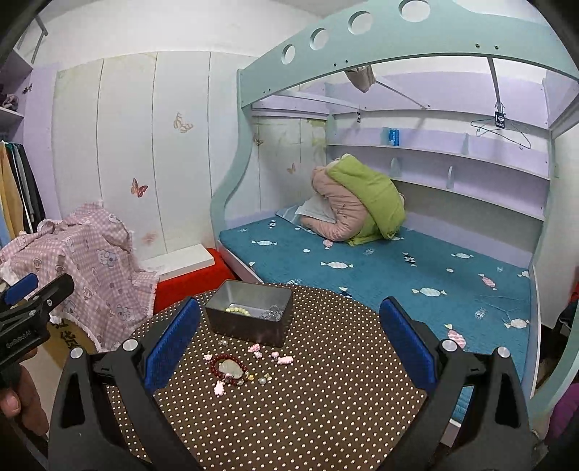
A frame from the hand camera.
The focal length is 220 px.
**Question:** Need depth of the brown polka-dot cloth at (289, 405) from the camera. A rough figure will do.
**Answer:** 25 cm

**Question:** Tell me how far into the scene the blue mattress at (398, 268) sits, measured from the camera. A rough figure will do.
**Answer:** 108 cm

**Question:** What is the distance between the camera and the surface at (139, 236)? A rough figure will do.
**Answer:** 128 cm

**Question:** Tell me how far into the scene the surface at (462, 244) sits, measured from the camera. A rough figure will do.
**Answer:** 122 cm

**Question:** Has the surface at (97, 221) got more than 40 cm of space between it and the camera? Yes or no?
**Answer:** yes

